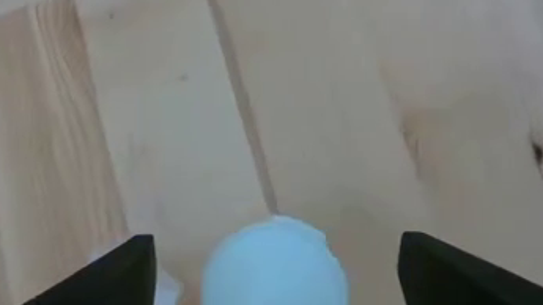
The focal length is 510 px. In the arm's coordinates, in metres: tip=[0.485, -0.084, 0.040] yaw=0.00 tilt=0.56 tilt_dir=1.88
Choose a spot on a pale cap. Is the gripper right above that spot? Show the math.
Pale cap: at (271, 293)
Where the gripper would land: (276, 258)
Error right in the image ≈ 0.002 m
Error up in the image ≈ -0.006 m
Image right, in the arm's axes = (cos(yaw), sin(yaw)) = (cos(0.00), sin(0.00)) = (1.000, 0.000)
Image up, in the arm's axes = (-sin(yaw), cos(yaw)) = (0.000, 1.000)
Move = error right × image right + error up × image up = 0.002 × (1.000, 0.000) + (-0.006) × (0.000, 1.000) = (0.002, -0.006) m
New position = tip + move = (0.485, -0.084) + (0.002, -0.006) = (0.487, -0.090) m
Length of the move = √(0.002² + (-0.006)²) = 0.006 m
Lined up (within 0.02 m)? 0.006 < 0.02, so yes
